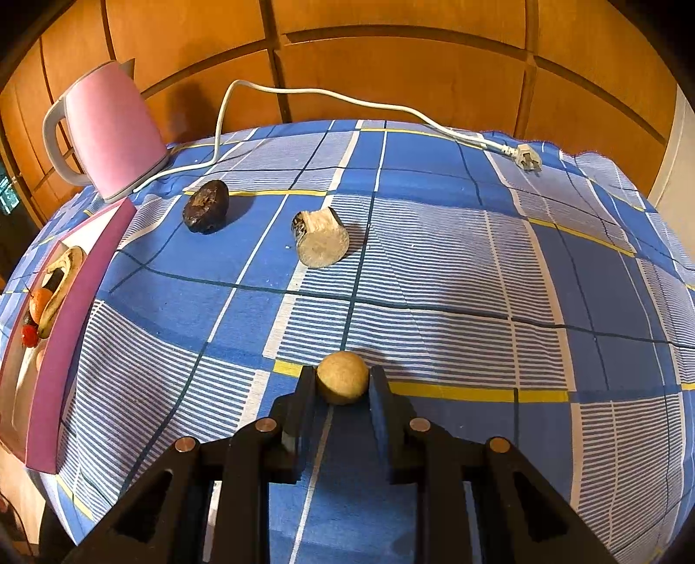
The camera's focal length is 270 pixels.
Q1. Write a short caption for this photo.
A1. Robot gripper at a round tan object

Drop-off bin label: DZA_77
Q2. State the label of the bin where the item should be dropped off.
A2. The drop-off bin is labelled DZA_77.

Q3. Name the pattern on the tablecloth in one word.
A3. Checked

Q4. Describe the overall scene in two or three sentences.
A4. A black two-fingered gripper reaches over a table covered with a blue cloth, with a small round tan object between its fingertips. Farther back are a dark wrinkled item, a short pale chunk with a dark rough side, and a pink kettle near a white cord that ends in a plug. A pink-sided box holding several food-like items sits at the left, and wood panelling lines the back.

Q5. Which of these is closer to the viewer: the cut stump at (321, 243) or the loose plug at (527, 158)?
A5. cut stump

